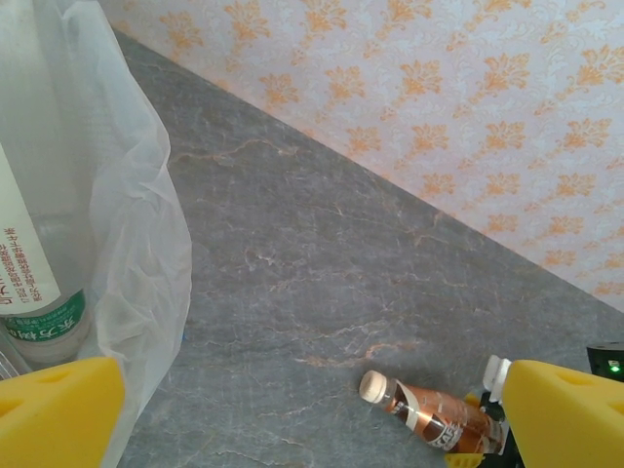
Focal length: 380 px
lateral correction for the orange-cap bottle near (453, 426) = right
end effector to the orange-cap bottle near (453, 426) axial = 8.4 in
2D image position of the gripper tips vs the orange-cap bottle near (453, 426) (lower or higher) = higher
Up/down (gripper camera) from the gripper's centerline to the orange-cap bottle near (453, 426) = down
